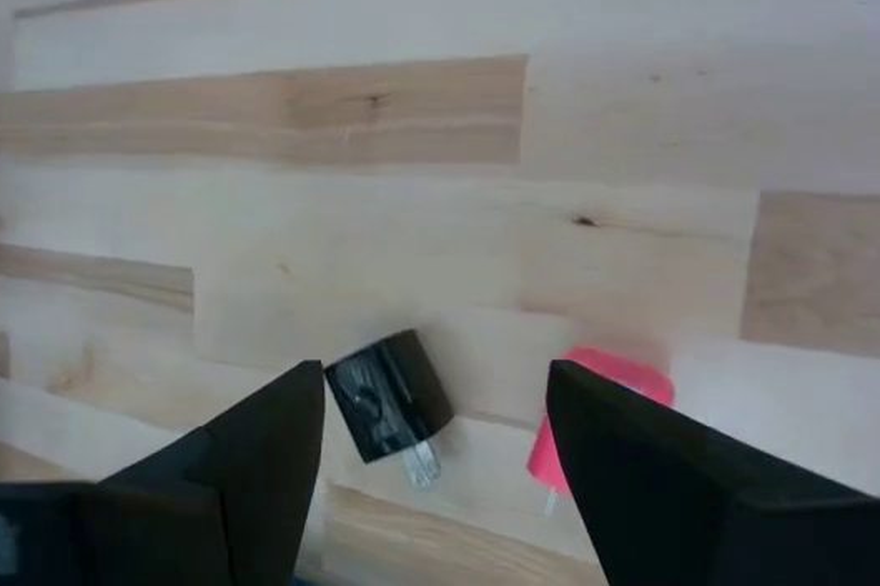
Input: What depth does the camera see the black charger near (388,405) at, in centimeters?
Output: 18.7
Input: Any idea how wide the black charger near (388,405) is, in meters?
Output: 0.038
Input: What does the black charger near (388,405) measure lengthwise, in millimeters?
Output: 55
